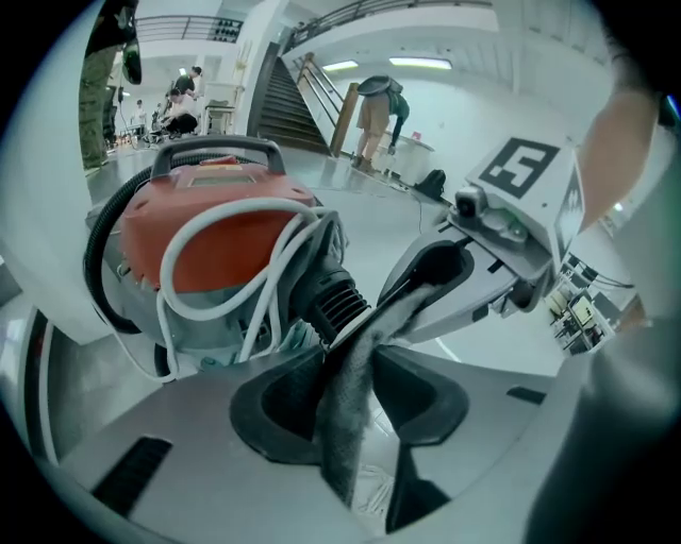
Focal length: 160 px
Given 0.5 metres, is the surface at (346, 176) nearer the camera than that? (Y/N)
N
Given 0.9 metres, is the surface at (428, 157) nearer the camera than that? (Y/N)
N
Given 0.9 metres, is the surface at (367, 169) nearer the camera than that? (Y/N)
N
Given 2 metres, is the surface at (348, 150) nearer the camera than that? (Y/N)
N
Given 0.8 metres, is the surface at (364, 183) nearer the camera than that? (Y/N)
N
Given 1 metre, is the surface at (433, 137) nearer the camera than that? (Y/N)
N
